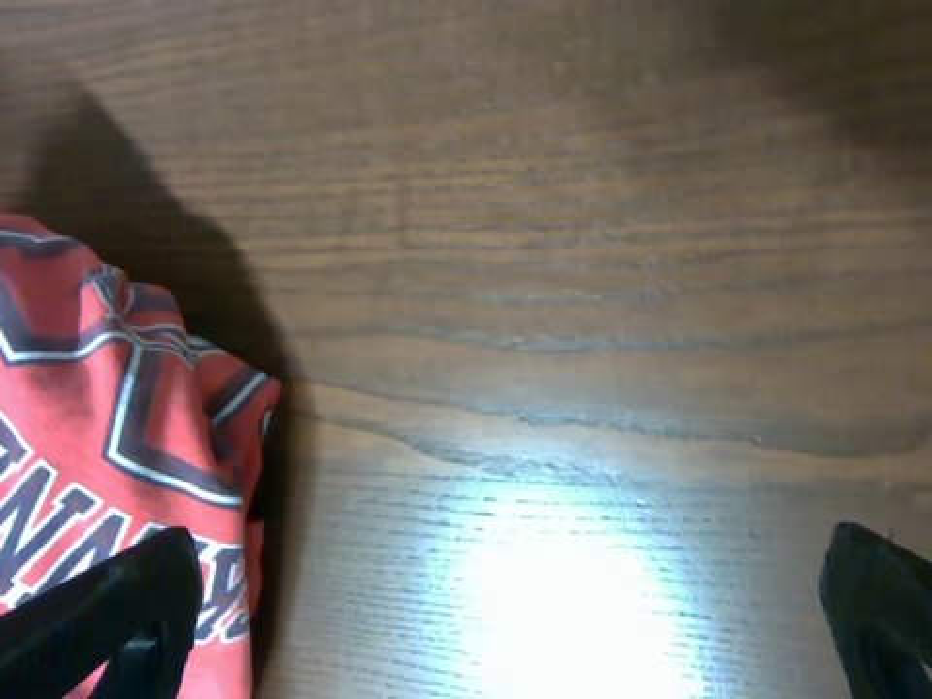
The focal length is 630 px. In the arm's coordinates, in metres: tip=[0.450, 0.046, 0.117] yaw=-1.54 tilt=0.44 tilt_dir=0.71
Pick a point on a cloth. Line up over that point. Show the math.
Cloth: at (78, 416)
Where the gripper would land: (612, 416)
Error right in the image: about -0.165 m
Error up in the image: about 0.001 m
Image right, in the arm's axes = (cos(yaw), sin(yaw)) = (cos(-1.54), sin(-1.54)) = (0.031, -1.000)
Image up, in the arm's axes = (-sin(yaw), cos(yaw)) = (1.000, 0.031)
Move = error right * image right + error up * image up = -0.165 * (0.031, -1.000) + 0.001 * (1.000, 0.031) = (-0.004, 0.165) m
Goal = tip + move = (0.450, 0.046) + (-0.004, 0.165) = (0.446, 0.211) m
Distance to move = sqrt((-0.004)^2 + 0.165^2) = 0.165 m
Lined up before the move (within 0.02 m)? 0.165 >= 0.02, so no
